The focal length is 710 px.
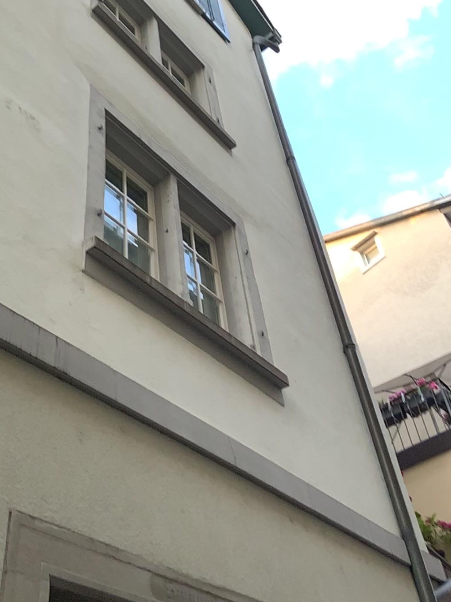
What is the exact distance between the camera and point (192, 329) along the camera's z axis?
4.21m

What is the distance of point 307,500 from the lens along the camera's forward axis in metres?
4.09

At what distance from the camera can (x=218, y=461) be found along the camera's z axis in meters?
3.63

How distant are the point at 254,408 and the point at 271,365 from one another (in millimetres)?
488

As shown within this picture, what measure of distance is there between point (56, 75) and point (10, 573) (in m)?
3.21

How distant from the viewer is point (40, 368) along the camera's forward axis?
9.57 feet

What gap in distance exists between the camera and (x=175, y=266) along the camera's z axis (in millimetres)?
4896

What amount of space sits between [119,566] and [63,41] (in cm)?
357

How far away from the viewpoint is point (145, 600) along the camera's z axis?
2.76 metres

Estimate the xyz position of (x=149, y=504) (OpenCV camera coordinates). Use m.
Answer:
(-0.32, 0.86, 3.04)

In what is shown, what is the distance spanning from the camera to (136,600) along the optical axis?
2724mm

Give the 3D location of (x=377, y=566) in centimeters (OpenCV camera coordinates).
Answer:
(95, 167, 448)

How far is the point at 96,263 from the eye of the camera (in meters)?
3.69

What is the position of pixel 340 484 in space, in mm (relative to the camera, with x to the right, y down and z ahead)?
(814, 1292, 5008)

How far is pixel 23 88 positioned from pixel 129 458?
2272 mm

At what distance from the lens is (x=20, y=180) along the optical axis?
3.59m
